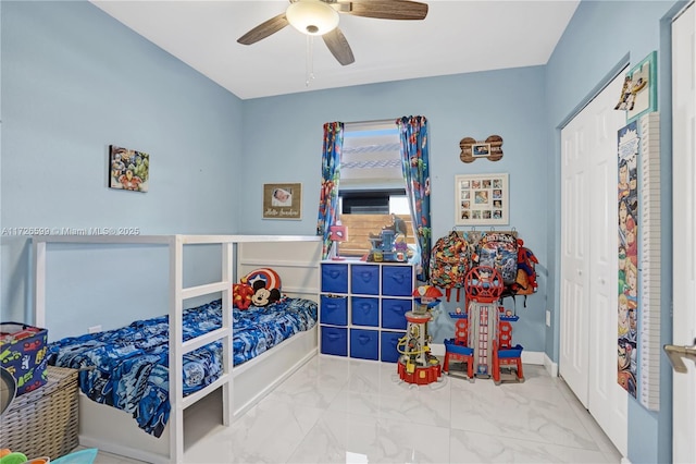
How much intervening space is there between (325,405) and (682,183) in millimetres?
2143

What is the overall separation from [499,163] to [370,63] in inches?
57.0

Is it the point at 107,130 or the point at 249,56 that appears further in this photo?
the point at 249,56

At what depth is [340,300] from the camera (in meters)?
3.18

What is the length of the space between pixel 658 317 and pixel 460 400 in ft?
4.47

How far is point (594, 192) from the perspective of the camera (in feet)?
6.77

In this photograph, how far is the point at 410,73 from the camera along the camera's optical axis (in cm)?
322

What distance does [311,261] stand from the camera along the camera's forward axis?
11.3 feet

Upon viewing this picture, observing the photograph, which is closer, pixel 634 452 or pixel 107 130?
pixel 634 452

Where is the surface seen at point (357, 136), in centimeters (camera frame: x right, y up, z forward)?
(10, 100, 367)

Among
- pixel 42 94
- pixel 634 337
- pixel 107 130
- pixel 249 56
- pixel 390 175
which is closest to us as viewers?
pixel 634 337

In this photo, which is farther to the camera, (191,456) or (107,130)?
(107,130)

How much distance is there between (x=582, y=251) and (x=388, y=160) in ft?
6.16

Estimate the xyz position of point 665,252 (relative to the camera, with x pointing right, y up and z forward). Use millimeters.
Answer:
(1230, -78, 1356)

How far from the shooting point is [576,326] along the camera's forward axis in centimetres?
235

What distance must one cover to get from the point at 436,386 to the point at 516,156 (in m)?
2.06

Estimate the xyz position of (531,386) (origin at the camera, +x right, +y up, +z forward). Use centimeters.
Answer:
(135, -114, 258)

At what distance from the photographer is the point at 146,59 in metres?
2.68

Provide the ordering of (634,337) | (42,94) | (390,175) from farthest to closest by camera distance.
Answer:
1. (390,175)
2. (42,94)
3. (634,337)

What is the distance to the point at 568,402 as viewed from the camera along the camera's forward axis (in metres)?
2.32

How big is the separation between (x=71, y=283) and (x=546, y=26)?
3640mm

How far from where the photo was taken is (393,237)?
3.17 m

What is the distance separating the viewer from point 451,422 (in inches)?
81.9
